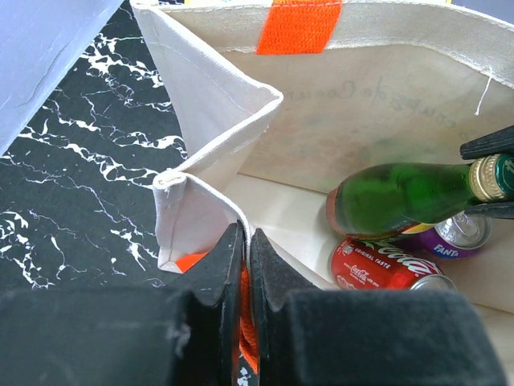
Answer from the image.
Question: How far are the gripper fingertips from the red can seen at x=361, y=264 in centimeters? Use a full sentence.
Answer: Measured from the fingertips, the red can seen at x=361, y=264 is 19.0 centimeters away.

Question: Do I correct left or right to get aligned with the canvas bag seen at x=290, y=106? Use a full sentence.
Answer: Aligning the TCP with the canvas bag requires a shift to the right.

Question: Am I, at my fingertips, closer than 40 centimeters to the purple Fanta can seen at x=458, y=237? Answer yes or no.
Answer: Yes.

